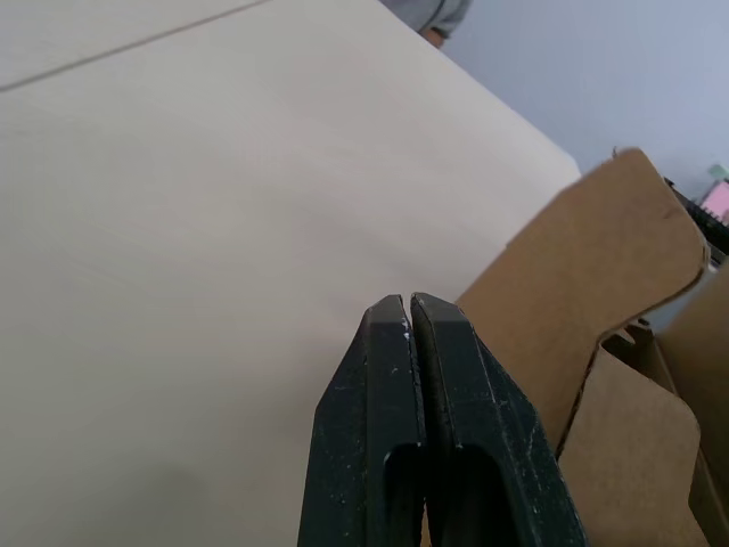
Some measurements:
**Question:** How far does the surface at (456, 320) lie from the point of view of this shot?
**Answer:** 7.5 cm

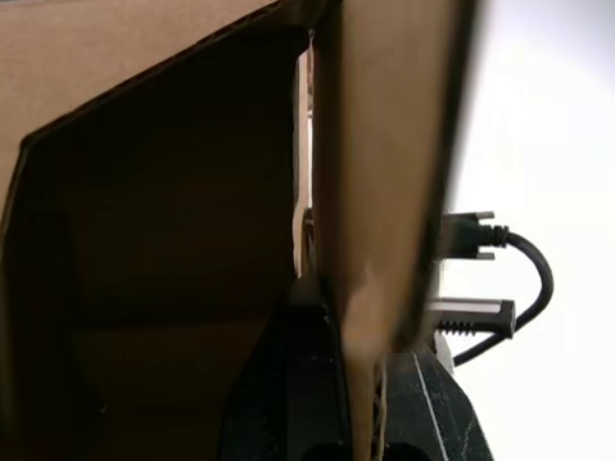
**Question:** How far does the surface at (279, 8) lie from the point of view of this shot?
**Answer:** 6.2 cm

